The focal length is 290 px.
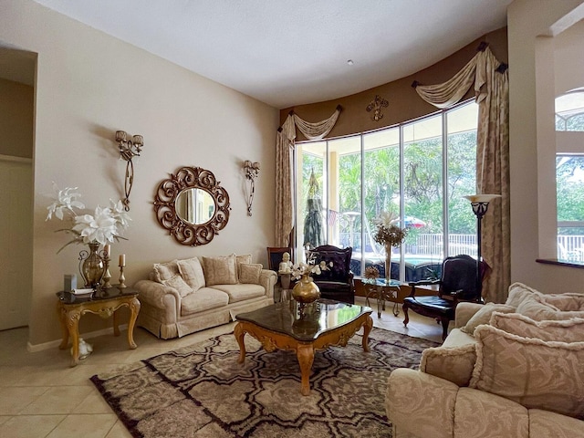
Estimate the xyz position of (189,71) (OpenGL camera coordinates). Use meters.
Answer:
(-1.66, 2.38, -4.62)

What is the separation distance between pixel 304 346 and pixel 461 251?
3226 mm

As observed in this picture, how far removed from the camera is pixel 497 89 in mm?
3490

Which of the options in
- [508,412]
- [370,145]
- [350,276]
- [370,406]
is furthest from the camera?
[370,145]

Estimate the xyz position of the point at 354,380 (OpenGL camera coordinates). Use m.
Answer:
(0.55, -1.41, -2.50)

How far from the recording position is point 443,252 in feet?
14.7

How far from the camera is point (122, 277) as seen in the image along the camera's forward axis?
350 centimetres

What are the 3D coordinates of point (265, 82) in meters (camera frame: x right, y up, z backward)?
(-0.46, 2.39, -5.02)

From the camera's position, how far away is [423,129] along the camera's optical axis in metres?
4.80

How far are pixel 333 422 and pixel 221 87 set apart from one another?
16.8 feet

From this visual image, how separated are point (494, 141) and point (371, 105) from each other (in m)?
2.31

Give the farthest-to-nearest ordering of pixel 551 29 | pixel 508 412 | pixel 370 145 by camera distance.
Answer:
pixel 370 145 → pixel 551 29 → pixel 508 412

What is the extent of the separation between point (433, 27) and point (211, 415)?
4738 millimetres

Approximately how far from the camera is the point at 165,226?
4316mm

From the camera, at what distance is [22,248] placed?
3910 mm

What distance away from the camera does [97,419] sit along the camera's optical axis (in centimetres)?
203

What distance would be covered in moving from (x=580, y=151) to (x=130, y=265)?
21.4 feet

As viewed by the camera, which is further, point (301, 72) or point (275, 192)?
point (275, 192)

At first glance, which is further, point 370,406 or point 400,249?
point 400,249

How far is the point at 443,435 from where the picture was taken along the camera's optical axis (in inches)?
47.0

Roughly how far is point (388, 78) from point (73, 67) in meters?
4.57

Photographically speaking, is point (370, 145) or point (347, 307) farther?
point (370, 145)

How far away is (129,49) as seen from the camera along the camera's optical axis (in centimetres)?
396
